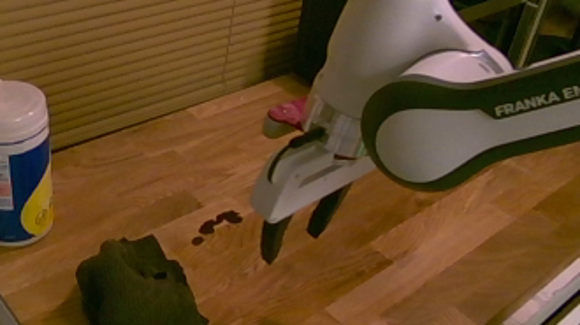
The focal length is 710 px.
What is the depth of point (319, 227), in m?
0.86
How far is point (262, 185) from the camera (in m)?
0.71
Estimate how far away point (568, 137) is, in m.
0.51
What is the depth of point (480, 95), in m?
0.53
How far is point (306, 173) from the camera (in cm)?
70.1
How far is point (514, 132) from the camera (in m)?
0.53
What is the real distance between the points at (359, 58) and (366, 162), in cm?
18.1
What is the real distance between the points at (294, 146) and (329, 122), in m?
0.05
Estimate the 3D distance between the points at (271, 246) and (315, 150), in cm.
15.1
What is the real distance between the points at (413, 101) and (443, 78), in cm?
3.7
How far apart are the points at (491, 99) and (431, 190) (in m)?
0.10
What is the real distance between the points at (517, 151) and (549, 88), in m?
0.06
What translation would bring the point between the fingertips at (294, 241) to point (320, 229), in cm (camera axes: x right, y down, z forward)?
3.5, -1.3, 1.7
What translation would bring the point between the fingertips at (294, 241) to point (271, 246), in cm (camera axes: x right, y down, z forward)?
-3.2, 0.0, -4.2
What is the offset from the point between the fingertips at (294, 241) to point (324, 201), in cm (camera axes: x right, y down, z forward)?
3.6, -4.8, 0.0
